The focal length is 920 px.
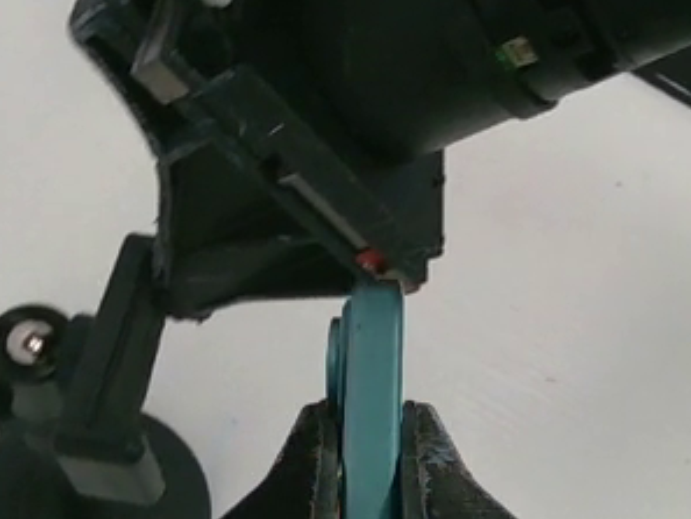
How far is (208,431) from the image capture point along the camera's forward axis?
448 millimetres

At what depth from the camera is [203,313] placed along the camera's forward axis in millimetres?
279

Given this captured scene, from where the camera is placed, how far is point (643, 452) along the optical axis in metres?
0.476

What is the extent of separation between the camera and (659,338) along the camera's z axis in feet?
1.700

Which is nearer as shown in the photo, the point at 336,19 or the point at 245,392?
the point at 336,19

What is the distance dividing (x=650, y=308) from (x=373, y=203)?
1.219 ft

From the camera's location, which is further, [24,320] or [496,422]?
[496,422]

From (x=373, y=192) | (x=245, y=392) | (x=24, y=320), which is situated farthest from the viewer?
(x=245, y=392)

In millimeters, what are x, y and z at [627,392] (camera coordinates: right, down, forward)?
(156, 74, 495)

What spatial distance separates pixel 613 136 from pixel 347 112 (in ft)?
1.459

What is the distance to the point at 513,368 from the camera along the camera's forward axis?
0.492 m

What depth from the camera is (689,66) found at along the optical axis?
63.9cm

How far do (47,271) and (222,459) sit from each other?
0.139 m

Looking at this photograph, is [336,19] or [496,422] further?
[496,422]

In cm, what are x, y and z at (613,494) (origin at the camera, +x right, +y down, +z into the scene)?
(13.9, 12.2, 46.0)

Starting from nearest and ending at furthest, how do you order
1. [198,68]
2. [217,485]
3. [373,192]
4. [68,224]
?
1. [198,68]
2. [373,192]
3. [217,485]
4. [68,224]

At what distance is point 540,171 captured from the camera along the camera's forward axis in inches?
22.58

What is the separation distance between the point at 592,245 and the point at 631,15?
39.1 cm

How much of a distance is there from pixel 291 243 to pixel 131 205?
0.288 metres

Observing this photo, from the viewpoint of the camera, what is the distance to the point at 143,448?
259 mm

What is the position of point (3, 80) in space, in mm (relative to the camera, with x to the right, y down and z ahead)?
(-200, -104, 550)

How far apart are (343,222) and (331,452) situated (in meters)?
0.096

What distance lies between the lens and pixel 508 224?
0.547 m
